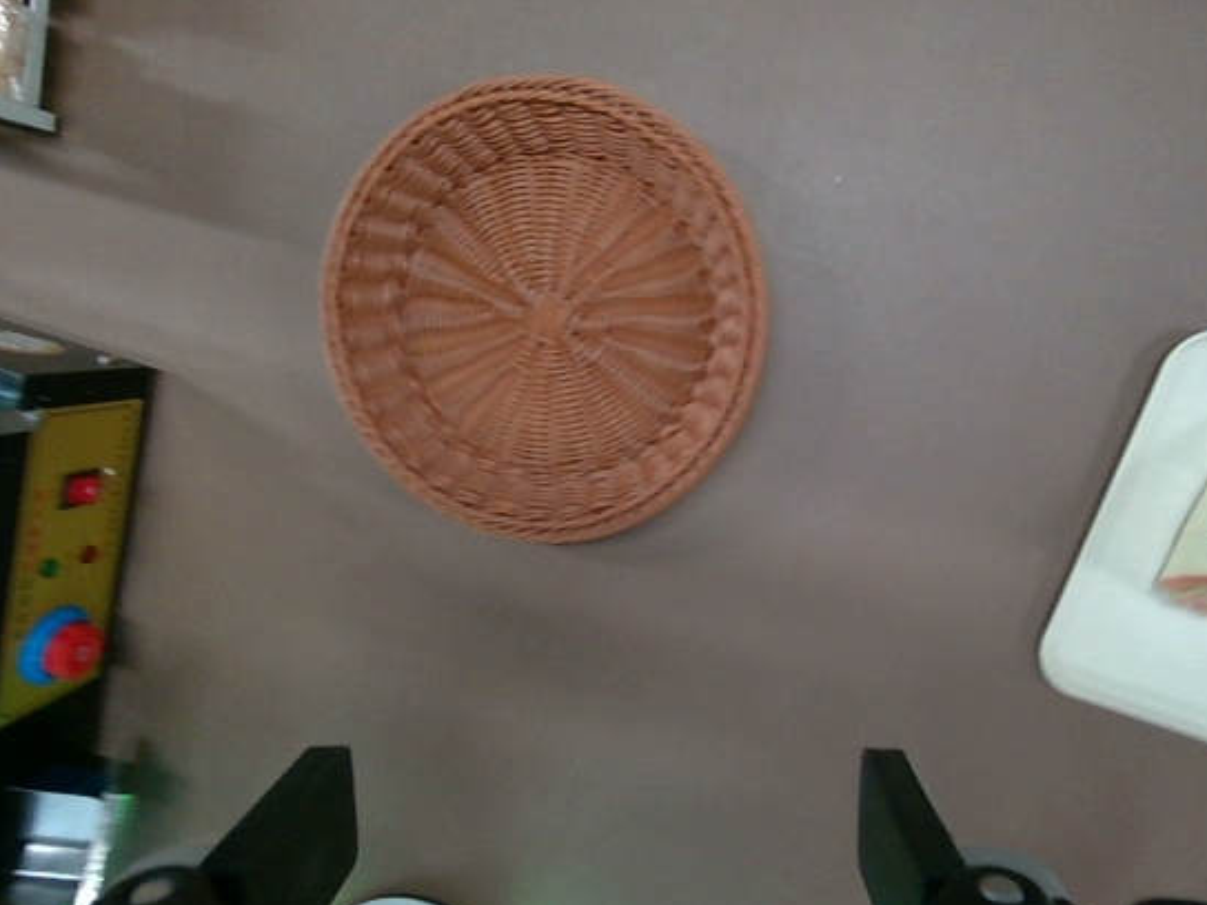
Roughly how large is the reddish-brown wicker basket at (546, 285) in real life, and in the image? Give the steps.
Actual size: about 28.9 cm
Edge pixels: (545, 78), (545, 540)
Size in pixels = 540 - 78 = 462 px
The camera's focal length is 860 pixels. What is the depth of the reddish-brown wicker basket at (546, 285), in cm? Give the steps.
Depth = focal length * actual size / size in pixels = 860 * 28.9 / 462 = 53.8 cm
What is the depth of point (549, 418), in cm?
59.9
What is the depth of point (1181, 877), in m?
0.63
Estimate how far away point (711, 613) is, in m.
0.63
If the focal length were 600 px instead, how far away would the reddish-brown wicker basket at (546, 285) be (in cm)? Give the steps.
Depth = focal length * actual size / size in pixels = 600 * 28.9 / 462 = 37.5 cm
